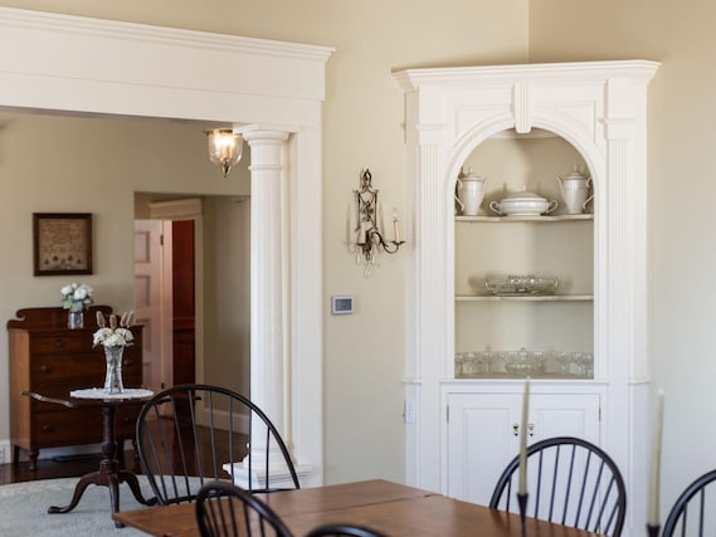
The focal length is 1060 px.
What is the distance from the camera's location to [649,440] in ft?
15.7

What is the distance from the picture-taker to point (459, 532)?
110 inches

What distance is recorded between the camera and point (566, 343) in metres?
5.23

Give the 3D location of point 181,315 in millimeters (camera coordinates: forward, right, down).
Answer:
(10085, -1676, 443)

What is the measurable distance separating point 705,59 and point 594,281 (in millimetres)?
1089

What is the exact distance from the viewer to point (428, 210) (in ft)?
16.1

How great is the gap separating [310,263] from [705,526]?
2071 millimetres

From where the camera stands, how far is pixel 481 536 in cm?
275

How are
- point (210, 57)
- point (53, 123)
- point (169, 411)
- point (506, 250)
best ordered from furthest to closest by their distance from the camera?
1. point (169, 411)
2. point (53, 123)
3. point (506, 250)
4. point (210, 57)

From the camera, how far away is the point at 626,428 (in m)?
4.78

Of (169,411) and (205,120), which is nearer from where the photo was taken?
(205,120)

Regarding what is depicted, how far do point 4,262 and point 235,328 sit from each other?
2.20 m

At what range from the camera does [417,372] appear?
4929 millimetres

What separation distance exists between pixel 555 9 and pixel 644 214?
1.14m

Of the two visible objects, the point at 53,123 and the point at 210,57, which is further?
the point at 53,123

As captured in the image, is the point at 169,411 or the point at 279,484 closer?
the point at 279,484

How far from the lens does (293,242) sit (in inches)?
186

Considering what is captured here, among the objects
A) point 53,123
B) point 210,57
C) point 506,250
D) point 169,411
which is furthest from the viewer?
point 169,411

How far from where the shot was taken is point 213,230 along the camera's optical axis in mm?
9435

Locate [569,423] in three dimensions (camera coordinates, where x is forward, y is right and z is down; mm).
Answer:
(4844, 967, 708)

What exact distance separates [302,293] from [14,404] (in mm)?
3813

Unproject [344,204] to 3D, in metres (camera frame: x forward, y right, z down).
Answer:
(4.84, -0.06, -0.29)

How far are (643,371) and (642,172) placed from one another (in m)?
0.90
